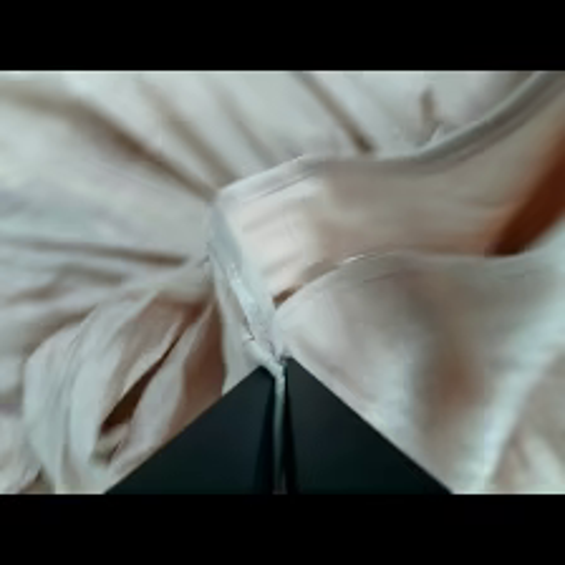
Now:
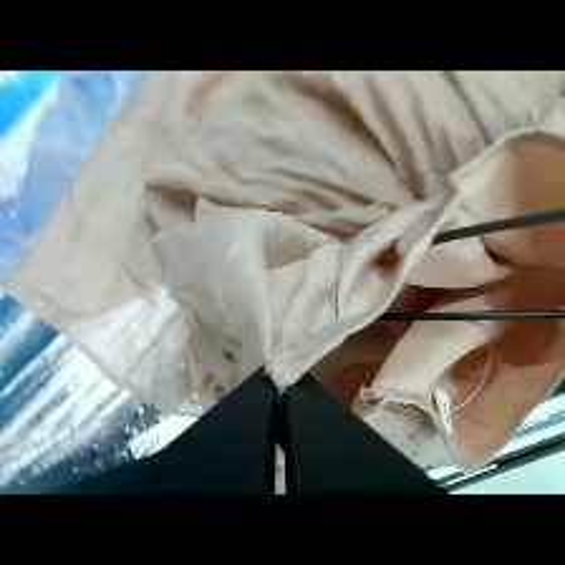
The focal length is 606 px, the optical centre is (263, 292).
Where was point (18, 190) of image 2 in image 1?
out of view
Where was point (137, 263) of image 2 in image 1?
out of view
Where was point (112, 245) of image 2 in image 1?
out of view
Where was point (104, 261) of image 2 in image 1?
out of view
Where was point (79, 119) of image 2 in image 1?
out of view
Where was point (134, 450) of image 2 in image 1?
out of view
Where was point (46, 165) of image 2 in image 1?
out of view
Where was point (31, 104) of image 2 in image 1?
out of view
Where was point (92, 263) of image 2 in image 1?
out of view
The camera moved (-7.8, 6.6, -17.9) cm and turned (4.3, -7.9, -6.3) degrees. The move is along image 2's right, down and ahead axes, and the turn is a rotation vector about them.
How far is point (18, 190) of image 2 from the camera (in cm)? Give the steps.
Same point in image 1: out of view, so can't triangulate
Depth by eye ~ 53.0 cm
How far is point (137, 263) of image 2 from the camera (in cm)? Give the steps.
Same point in image 1: out of view, so can't triangulate
Depth by eye ~ 52.3 cm
